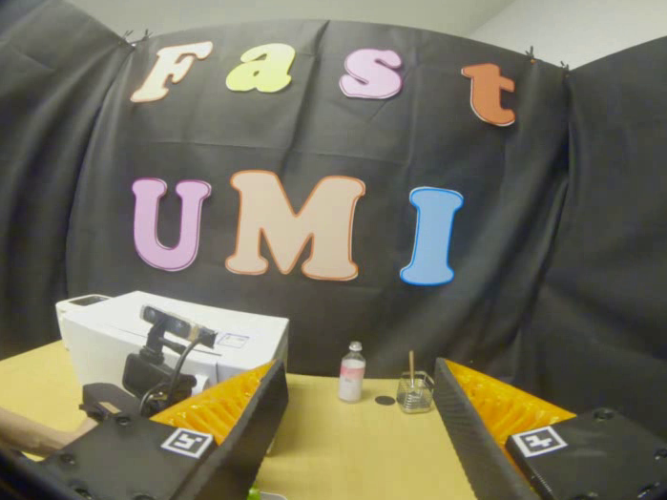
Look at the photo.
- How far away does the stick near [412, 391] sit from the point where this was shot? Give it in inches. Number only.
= 26.4
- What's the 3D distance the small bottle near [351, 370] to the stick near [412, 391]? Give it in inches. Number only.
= 6.5
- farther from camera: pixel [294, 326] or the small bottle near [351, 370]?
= pixel [294, 326]
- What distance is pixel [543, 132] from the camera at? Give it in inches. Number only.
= 27.6
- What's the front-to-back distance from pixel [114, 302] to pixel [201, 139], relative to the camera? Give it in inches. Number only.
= 6.8
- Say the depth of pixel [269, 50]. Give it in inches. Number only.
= 30.6
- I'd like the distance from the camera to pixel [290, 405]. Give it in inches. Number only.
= 26.4
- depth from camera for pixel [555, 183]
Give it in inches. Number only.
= 28.6
